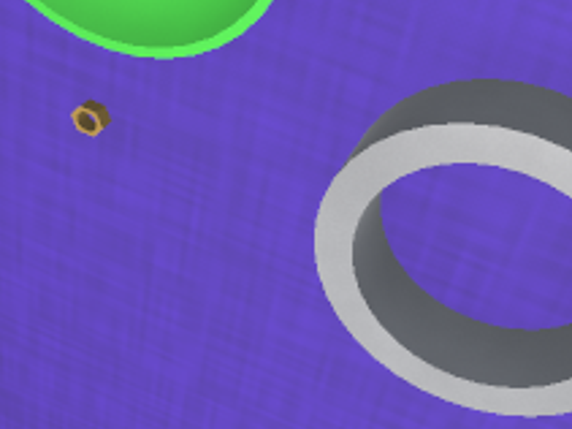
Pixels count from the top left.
The distance from the camera to the spot at (142, 207) is two hundred ninety-six millimetres.
The vector from the spot at (353, 69) to the spot at (142, 207) has a length of one hundred millimetres.
Weighing the nut @ (88, 123) against the spot at (429, 28) for camera distance, the nearer is the spot at (429, 28).
The depth of the spot at (353, 69) is two hundred twenty-nine millimetres.
